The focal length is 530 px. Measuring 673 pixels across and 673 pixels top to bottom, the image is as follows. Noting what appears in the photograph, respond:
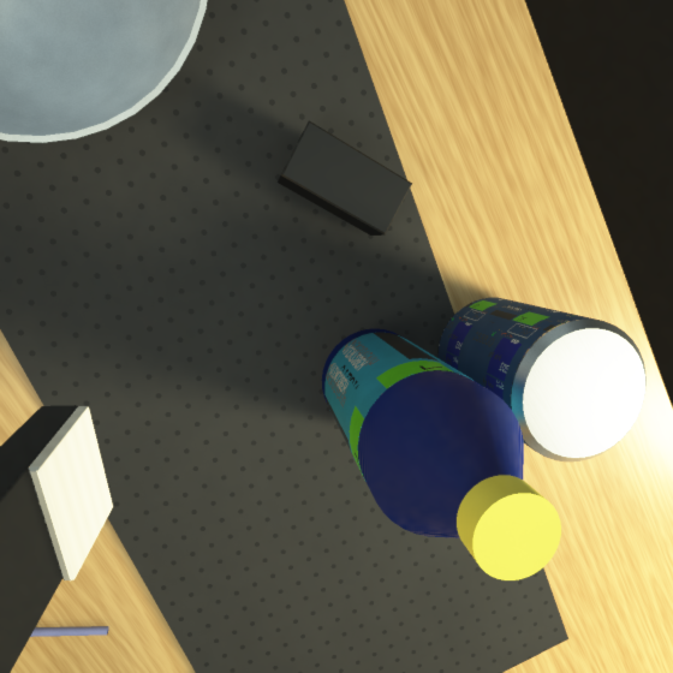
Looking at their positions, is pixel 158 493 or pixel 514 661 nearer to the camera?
pixel 158 493

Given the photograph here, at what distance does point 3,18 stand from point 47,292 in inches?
5.80

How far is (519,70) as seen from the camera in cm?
34.0

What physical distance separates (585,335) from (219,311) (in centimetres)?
20.9

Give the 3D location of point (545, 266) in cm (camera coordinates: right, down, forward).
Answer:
(14.5, -4.9, 36.6)

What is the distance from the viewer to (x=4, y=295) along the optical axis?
0.31m

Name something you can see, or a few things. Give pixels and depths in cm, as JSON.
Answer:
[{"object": "bottle", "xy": [439, 452], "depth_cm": 19.5}, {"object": "block", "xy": [344, 180], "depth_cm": 29.4}, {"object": "can", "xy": [551, 373], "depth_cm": 25.5}]

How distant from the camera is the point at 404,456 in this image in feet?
0.67

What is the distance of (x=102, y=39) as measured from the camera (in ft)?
0.96

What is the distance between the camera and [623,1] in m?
0.64

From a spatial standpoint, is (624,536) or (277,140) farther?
(624,536)

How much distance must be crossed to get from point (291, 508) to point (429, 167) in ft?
0.81

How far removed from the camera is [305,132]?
0.29 m

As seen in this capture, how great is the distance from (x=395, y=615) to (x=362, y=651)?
0.121 ft

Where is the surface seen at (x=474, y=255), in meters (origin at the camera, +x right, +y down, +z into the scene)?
(0.093, -0.055, 0.356)

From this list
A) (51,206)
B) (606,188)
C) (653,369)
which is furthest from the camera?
(606,188)

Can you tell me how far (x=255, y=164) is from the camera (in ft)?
1.05

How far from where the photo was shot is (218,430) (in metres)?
0.34
